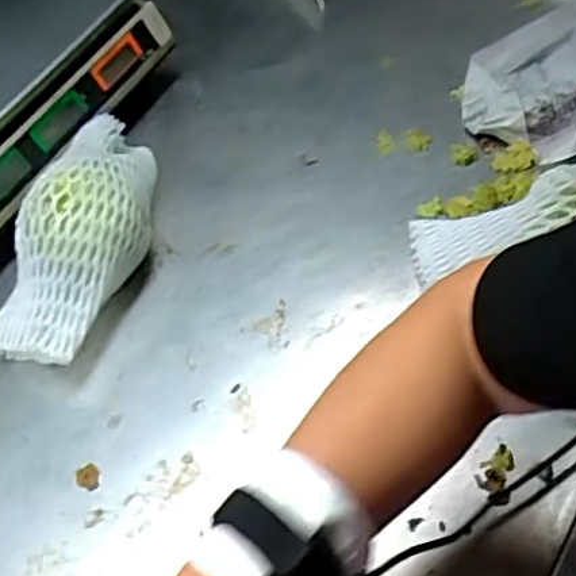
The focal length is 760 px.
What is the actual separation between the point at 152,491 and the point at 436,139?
0.398 meters

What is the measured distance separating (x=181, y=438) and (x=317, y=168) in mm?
283

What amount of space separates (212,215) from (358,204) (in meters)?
0.133

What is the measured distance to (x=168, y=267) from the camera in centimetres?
66.7

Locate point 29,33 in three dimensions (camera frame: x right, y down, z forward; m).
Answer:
(-0.274, -0.270, 0.804)

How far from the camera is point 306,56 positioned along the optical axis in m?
0.818

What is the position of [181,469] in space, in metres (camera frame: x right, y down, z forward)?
(-0.075, 0.129, 0.551)

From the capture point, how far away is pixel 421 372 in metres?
0.366

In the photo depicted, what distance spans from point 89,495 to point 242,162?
0.327 meters

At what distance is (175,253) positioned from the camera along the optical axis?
2.217 ft

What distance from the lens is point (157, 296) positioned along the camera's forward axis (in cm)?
64.2

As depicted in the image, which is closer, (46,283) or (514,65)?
(46,283)

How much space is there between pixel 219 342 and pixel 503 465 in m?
0.237

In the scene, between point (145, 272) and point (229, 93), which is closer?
point (145, 272)

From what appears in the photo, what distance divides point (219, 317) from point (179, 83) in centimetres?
29.2

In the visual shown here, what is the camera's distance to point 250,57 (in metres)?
0.804

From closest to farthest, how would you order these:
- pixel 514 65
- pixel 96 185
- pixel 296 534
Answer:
pixel 296 534 < pixel 96 185 < pixel 514 65

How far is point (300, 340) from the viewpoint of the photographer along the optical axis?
60.1 cm

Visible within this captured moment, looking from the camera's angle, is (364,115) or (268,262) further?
(364,115)

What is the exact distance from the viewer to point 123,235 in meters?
0.617

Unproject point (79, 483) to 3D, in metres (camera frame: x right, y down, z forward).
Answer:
(-0.150, 0.140, 0.560)

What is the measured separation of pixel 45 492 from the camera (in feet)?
1.840

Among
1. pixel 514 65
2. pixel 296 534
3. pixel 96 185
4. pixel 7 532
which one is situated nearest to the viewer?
pixel 296 534
